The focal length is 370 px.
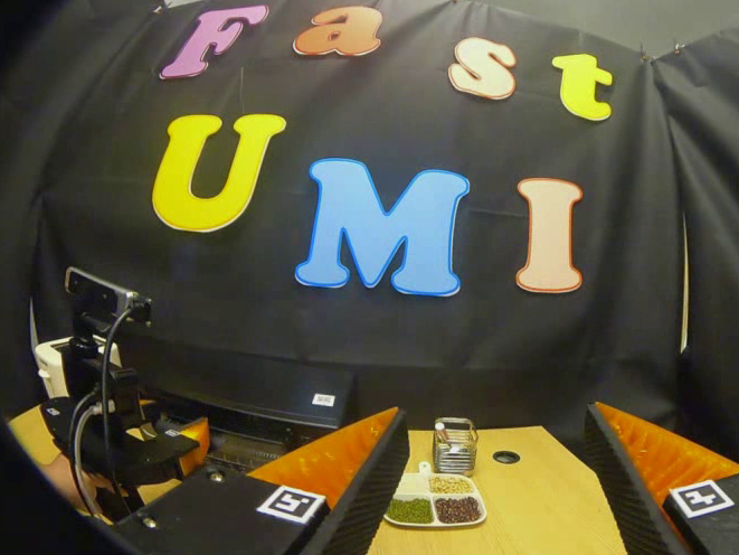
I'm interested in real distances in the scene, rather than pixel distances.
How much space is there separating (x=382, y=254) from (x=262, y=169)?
0.34m

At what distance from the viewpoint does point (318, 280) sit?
0.71m

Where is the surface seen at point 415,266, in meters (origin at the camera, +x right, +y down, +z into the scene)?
(0.090, -0.024, 0.700)

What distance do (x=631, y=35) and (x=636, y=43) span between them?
47 millimetres

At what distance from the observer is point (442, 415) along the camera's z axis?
0.70 metres

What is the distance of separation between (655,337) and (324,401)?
0.78 metres

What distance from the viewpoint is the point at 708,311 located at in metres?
0.56

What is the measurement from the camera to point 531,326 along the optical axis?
0.70 m

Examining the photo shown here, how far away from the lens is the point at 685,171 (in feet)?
2.04

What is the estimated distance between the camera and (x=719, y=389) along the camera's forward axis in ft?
1.64

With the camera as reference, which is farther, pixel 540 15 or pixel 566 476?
pixel 540 15

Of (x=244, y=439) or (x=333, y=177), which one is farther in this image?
(x=333, y=177)

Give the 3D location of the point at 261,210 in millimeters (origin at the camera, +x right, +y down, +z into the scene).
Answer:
(-234, -149, 715)

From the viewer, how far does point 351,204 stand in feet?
2.32

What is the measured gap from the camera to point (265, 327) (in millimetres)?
713

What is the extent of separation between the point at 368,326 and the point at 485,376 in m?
0.27

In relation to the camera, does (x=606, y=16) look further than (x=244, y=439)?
Yes

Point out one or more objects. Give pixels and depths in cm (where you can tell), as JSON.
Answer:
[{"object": "wooden table", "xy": [532, 546]}, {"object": "oven", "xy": [275, 401]}, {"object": "small metal holder", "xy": [454, 445], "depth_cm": 53.3}]
